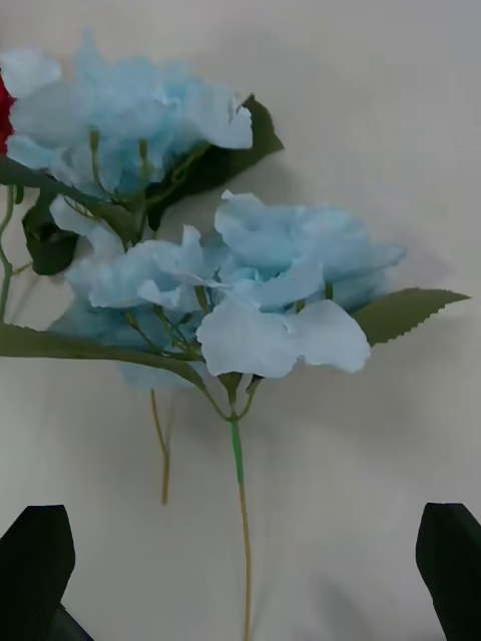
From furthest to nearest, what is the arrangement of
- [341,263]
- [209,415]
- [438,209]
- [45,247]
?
1. [45,247]
2. [209,415]
3. [438,209]
4. [341,263]

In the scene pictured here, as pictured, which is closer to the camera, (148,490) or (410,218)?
(410,218)

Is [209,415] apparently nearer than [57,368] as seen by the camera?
Yes

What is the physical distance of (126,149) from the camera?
0.184 meters

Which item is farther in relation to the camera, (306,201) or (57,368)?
(57,368)

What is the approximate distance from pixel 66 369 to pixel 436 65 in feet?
1.085

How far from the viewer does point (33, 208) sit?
1.015 feet

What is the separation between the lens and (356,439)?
228mm

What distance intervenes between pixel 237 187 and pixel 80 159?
0.100 metres

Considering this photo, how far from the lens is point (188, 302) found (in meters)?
0.169

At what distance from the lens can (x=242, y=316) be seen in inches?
5.39

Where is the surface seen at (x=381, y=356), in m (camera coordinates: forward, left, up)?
(0.220, -0.082, -0.019)

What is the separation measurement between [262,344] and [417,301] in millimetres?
92

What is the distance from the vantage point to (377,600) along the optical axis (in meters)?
0.227

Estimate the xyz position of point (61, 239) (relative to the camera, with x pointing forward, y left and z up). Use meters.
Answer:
(0.311, 0.138, 0.065)

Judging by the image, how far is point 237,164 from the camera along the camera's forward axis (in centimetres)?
25.1

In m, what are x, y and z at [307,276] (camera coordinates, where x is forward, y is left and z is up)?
(0.147, -0.027, 0.017)

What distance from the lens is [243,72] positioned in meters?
0.250

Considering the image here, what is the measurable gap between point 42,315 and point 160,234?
0.144m

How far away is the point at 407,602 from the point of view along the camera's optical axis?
0.220 meters

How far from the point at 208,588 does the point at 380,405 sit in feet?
0.609

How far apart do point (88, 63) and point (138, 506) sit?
0.293m

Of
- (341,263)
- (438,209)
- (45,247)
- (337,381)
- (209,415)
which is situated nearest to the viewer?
(341,263)
